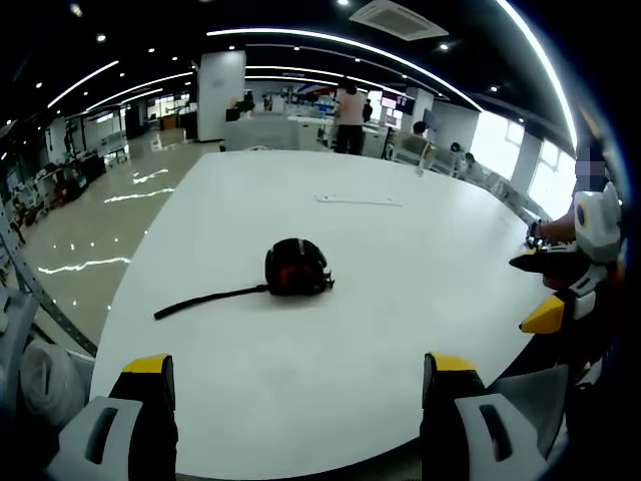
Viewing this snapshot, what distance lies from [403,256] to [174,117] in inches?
272.65

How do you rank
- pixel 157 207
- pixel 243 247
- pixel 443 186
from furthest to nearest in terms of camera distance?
pixel 157 207 > pixel 443 186 > pixel 243 247

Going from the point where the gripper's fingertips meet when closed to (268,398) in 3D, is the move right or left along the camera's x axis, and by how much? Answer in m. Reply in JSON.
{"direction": "left", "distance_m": 0.049}

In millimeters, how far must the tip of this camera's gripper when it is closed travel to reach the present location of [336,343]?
175

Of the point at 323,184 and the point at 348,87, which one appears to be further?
the point at 348,87

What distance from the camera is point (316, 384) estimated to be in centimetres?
22.6

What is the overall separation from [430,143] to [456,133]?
3.367 meters

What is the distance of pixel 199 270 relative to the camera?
0.345 metres

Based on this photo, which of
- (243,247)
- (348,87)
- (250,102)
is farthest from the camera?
(250,102)

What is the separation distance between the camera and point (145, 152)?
11.787 feet

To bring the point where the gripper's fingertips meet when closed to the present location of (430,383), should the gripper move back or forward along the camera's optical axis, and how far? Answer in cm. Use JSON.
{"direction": "back", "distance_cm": 4.2}

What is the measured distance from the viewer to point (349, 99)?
7.906 ft

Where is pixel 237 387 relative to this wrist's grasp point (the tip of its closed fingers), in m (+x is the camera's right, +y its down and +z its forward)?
(-0.088, 0.101, 0.095)

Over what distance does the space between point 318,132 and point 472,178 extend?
3165mm

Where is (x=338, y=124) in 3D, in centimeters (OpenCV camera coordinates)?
(45.5, -195.7, 275.1)

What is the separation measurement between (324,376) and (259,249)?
0.860 feet

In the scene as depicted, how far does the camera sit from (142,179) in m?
2.682

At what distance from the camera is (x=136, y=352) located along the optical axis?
20.6cm

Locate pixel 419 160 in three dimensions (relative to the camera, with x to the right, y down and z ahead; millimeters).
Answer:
(1688, -1423, 2674)

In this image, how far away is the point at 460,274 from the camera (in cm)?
41.8

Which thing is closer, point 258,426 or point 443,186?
point 258,426

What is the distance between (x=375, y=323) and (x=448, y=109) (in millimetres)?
7266

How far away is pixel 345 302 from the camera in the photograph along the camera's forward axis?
331 millimetres

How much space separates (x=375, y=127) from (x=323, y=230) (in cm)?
398.1

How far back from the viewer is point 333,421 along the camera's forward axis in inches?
7.49

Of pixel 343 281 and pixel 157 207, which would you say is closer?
pixel 343 281

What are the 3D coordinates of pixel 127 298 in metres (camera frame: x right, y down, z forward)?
(-0.317, 0.076, 0.268)
